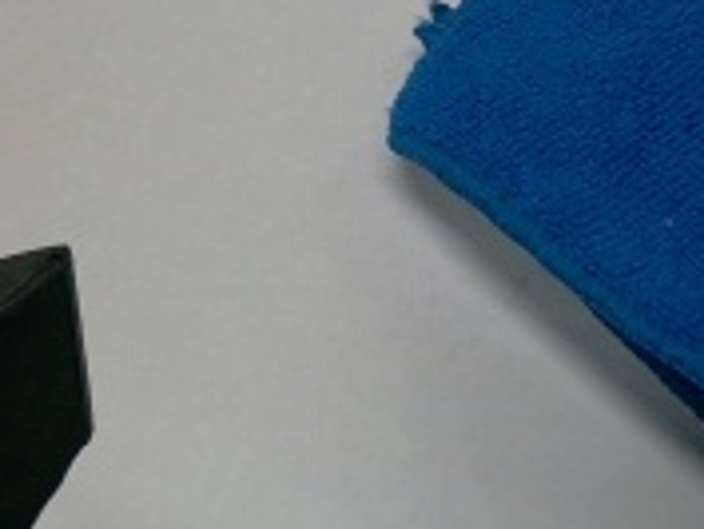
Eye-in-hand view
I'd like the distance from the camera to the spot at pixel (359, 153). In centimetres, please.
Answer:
The spot at pixel (359, 153) sits about 19.6 centimetres away.
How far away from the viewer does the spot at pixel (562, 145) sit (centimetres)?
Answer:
The depth is 16.3 centimetres.
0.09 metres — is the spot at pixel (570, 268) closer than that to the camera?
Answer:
No
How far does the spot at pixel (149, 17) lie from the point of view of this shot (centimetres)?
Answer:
It's 24.8 centimetres away.
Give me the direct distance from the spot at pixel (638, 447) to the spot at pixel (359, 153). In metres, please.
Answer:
Best guess: 0.090 metres.
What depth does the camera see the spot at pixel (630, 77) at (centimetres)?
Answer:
Depth: 16.6 centimetres.
